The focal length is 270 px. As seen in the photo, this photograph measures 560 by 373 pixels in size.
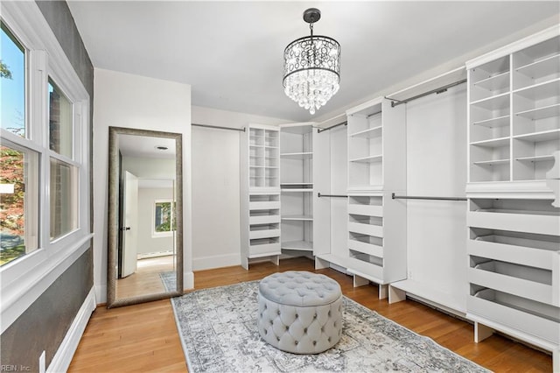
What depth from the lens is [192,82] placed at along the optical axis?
3.37 m

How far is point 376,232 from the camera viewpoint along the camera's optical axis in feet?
10.4

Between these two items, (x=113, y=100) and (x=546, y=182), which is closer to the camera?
(x=546, y=182)

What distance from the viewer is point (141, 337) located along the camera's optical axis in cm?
237

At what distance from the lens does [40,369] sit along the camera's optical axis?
1520 millimetres

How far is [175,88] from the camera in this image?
133 inches

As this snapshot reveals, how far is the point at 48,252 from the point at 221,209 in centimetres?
284

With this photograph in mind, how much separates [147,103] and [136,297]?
225cm

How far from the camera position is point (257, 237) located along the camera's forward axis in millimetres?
4332

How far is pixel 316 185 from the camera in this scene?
441 centimetres

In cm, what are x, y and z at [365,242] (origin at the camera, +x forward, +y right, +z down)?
(342, 108, 72)

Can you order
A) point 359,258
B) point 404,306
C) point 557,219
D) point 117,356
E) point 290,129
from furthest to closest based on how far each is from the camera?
1. point 290,129
2. point 359,258
3. point 404,306
4. point 117,356
5. point 557,219

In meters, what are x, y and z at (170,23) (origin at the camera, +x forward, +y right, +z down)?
(2.19, -0.89, -1.33)

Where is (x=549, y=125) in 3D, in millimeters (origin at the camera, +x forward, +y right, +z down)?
(2164, 2161, -489)

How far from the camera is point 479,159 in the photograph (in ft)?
7.78

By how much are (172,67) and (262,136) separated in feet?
6.13

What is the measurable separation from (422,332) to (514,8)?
107 inches

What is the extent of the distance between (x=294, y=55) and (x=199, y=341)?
2.44m

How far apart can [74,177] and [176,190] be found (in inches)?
41.1

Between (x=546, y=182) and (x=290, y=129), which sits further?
(x=290, y=129)

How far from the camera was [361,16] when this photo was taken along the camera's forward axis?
6.84 ft

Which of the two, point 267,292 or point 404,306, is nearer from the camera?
point 267,292

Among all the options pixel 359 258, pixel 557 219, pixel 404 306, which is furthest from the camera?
pixel 359 258
